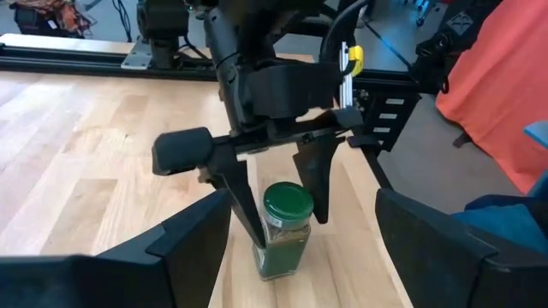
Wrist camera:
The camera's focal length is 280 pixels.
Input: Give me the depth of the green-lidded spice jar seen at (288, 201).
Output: 0.240 metres
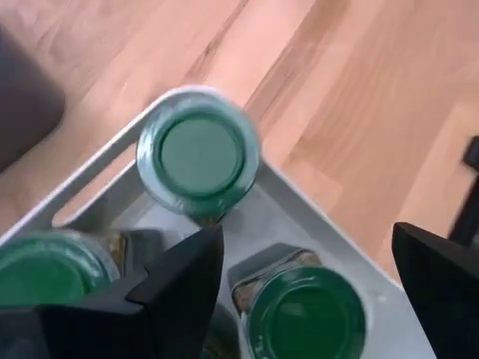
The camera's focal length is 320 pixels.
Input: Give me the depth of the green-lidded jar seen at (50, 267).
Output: 0.106 metres
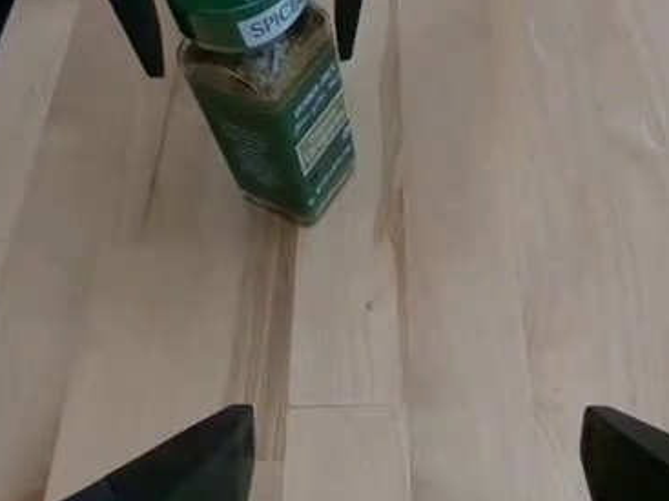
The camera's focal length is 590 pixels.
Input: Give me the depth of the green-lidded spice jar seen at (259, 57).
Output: 0.186 metres
